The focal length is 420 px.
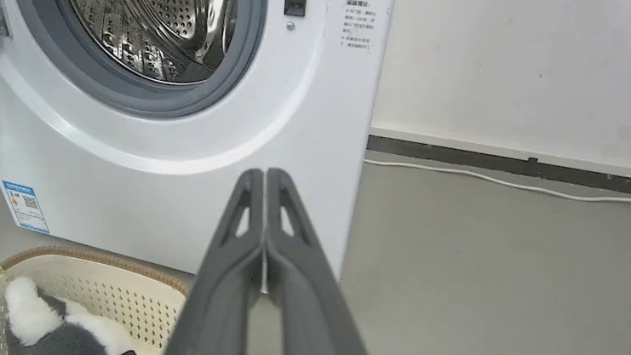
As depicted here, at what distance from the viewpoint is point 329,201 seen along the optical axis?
0.538 metres

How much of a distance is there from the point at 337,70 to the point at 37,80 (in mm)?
429

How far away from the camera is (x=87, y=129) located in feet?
1.873

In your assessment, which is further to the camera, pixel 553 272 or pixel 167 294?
pixel 553 272

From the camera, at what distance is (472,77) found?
37.81 inches

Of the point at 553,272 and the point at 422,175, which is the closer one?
the point at 553,272

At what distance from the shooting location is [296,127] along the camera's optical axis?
0.486 meters

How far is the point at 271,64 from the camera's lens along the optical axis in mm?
468

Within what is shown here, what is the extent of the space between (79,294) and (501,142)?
3.057ft

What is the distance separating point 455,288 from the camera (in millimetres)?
778

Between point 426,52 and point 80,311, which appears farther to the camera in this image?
point 426,52

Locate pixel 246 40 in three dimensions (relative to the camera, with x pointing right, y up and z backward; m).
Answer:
(-0.076, 0.153, -0.456)

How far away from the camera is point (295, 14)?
0.430 metres

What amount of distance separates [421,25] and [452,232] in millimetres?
438

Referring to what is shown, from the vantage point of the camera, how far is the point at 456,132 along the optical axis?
1.043 meters

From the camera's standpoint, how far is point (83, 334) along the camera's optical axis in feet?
1.561

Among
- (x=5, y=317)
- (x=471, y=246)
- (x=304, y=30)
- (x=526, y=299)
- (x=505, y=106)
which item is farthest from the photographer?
(x=505, y=106)

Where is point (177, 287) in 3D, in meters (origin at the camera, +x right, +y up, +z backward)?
(-0.174, -0.139, -0.520)

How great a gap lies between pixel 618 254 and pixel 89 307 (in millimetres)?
960

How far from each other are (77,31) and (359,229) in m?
0.621

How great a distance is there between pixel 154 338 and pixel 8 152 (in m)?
0.379

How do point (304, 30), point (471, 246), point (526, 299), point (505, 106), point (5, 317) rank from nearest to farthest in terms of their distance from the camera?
point (304, 30), point (5, 317), point (526, 299), point (471, 246), point (505, 106)

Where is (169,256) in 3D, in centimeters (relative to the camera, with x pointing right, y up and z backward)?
(-24.0, -13.1, -67.3)
